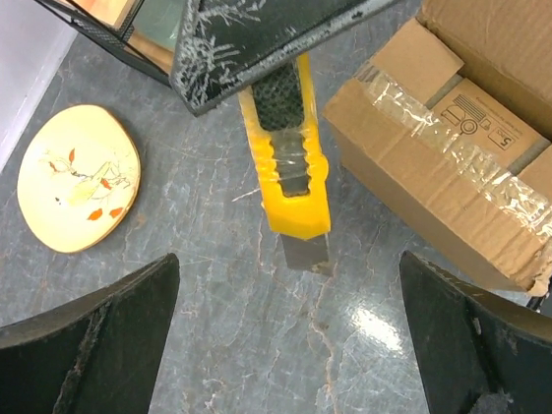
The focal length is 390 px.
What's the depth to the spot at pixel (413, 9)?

442 millimeters

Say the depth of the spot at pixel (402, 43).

307 millimeters

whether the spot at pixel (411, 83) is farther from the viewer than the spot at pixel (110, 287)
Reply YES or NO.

YES

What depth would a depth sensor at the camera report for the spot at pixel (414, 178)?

282 millimeters

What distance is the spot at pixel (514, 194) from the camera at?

256 millimeters

